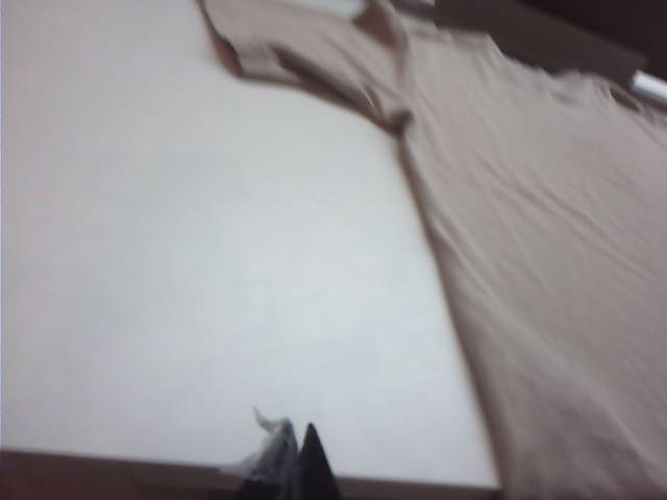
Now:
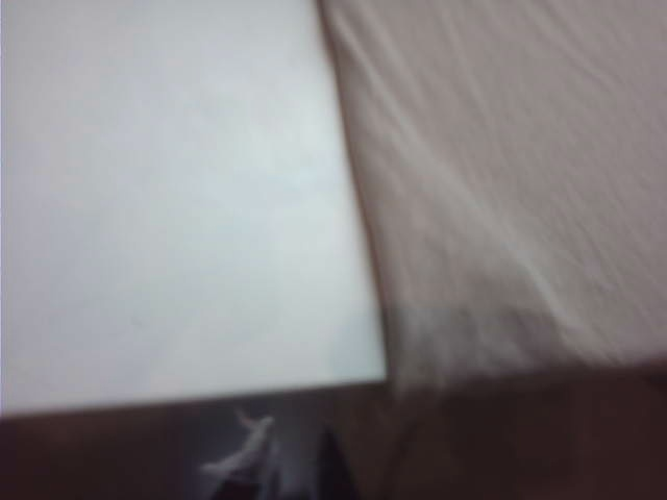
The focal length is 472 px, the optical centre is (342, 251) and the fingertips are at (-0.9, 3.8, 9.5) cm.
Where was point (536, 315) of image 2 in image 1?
[620, 448]
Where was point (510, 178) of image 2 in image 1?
[578, 338]
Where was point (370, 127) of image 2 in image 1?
[466, 292]
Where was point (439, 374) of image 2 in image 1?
[543, 489]
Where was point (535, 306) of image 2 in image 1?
[618, 440]
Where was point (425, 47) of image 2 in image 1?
[497, 243]
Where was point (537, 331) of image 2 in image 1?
[622, 462]
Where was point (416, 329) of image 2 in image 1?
[519, 446]
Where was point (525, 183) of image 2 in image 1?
[591, 344]
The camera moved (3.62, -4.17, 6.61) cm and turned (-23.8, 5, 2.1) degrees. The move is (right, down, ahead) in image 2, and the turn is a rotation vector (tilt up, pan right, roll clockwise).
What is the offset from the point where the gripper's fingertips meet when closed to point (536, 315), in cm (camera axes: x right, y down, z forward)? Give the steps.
Match in image 1: (620, 448)
Lens distortion: small
With the camera's turn undone = (620, 448) rotated by (23.8, -5, -2.1) degrees = (552, 230)
Parallax in y = 230 - 315 = -85 px
Pixels from centre = 230 - 251 = -21 px
Depth = (focal length * move down - pixels from centre * move ahead) / parallax = (472 * (-4.17) - (-21) * 6.61) / (-85) = (-1968.24 - (-138.81)) / (-85) = -1829.43 / (-85) = 21.5 cm
Right of the camera = (x - centre x) * depth / focal length = (536 - 342) * 21.5 / 472 = 8.8 cm
Down from the camera = (y - centre y) * depth / focal length = (315 - 251) * 21.5 / 472 = 2.9 cm
Offset = (right, down, depth) - fingertips = (8.8, 2.9, 21.5) - (-0.9, 3.8, 9.5) = (9.7, -0.9, 12.0) cm
Between the fingers? no
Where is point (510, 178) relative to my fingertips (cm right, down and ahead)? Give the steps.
Match in image 1: (578, 338)
Lens distortion: small
With the camera's turn undone = (578, 338) rotated by (23.8, -5, -2.1) degrees = (530, 131)
Parallax in y = 131 - 178 = -47 px
Pixels from centre = 131 - 251 = -120 px
Depth = (focal length * move down - pixels from centre * move ahead) / parallax = (472 * (-4.17) - (-120) * 6.61) / (-47) = (-1968.24 - (-793.2)) / (-47) = -1175.04 / (-47) = 25.0 cm
Right of the camera = (x - centre x) * depth / focal length = (510 - 342) * 25.0 / 472 = 8.9 cm
Down from the camera = (y - centre y) * depth / focal length = (178 - 251) * 25.0 / 472 = -3.9 cm
Offset = (right, down, depth) - fingertips = (8.9, -3.9, 25.0) - (-0.9, 3.8, 9.5) = (9.8, -7.7, 15.5) cm
Between the fingers? no
